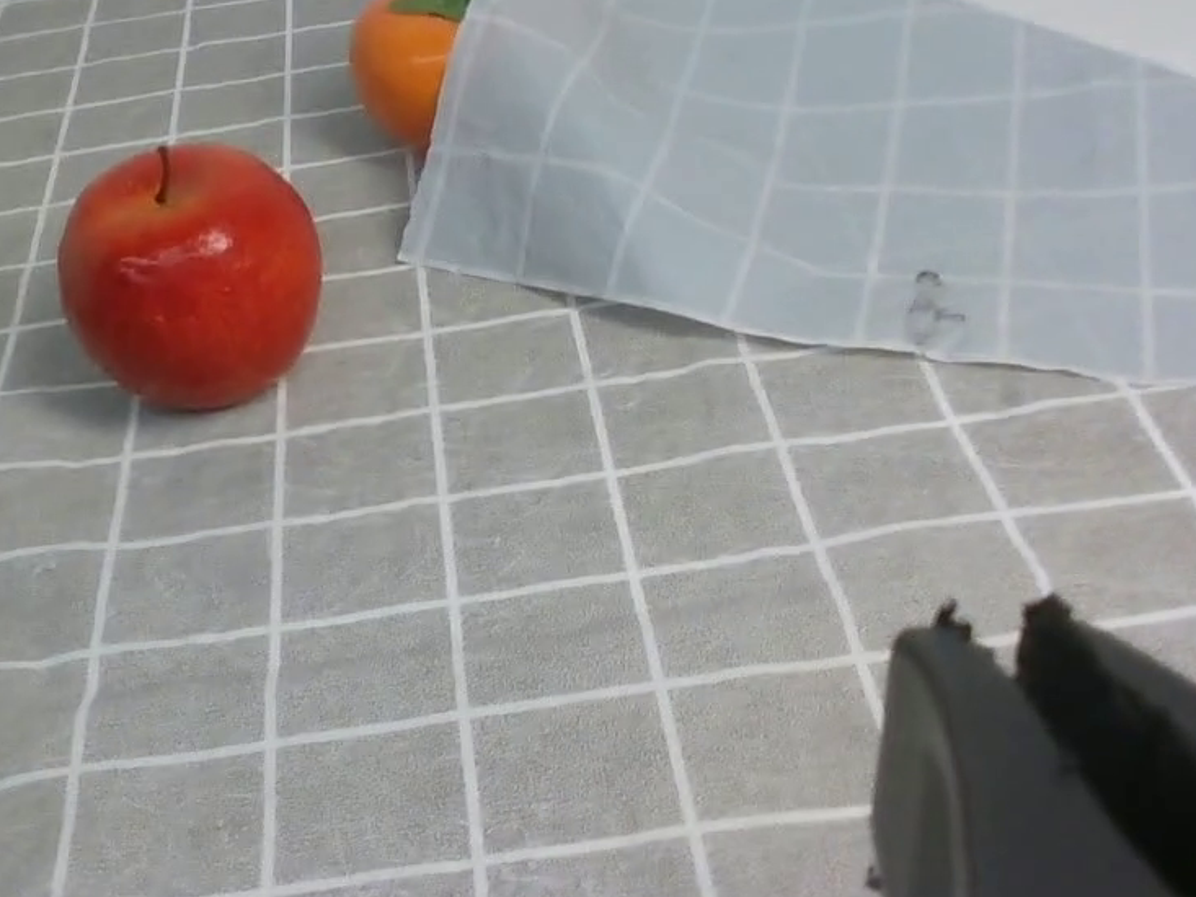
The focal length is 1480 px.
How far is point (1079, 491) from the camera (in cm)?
39.0
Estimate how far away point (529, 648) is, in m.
0.377
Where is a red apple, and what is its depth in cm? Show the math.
Location: (190, 258)
Endpoints: (189, 144), (189, 410)
Size in the image = 410 - 144 = 266 px
Physical size ~ 8.2 cm
Distance from the camera = focal length * physical size / size in the image = 1480 * 8.2 / 266 = 45.6 cm
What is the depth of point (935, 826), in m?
0.089
